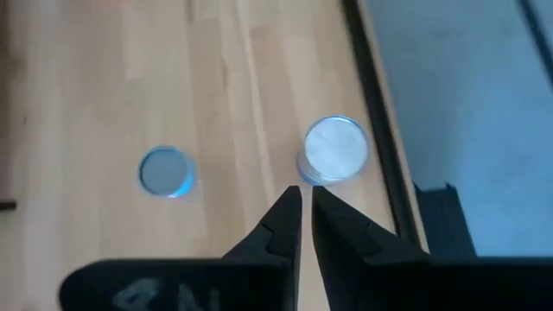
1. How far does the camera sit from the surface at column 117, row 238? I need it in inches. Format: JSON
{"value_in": 14.3}
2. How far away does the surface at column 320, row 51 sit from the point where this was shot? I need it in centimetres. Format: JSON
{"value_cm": 41.9}
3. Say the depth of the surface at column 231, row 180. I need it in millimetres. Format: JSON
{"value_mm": 380}
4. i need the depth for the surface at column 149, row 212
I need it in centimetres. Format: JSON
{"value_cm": 37.1}
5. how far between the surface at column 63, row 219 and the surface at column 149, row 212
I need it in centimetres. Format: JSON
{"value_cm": 11.4}
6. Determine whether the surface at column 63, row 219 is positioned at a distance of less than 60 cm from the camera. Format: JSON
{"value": true}
